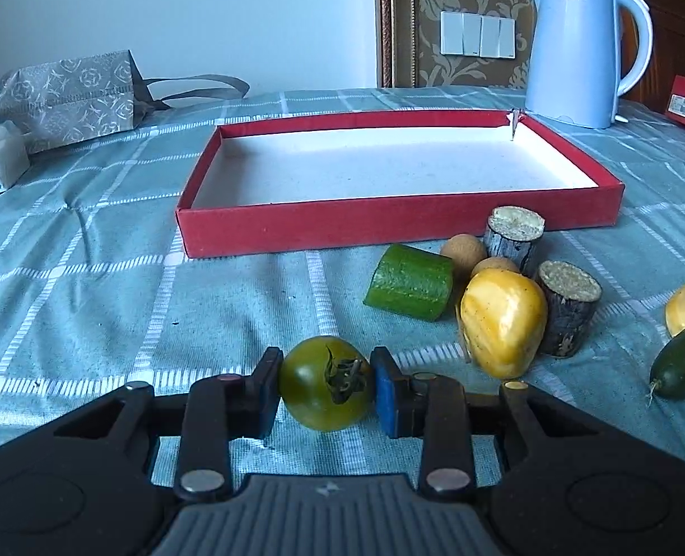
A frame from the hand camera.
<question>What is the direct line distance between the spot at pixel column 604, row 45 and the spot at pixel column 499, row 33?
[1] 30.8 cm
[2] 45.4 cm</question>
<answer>1</answer>
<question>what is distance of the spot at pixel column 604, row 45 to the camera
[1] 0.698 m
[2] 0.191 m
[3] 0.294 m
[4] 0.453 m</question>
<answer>4</answer>
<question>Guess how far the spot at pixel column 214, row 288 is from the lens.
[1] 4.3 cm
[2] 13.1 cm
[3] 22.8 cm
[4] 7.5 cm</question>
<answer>3</answer>
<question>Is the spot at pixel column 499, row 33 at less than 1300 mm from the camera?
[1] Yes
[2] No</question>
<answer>1</answer>
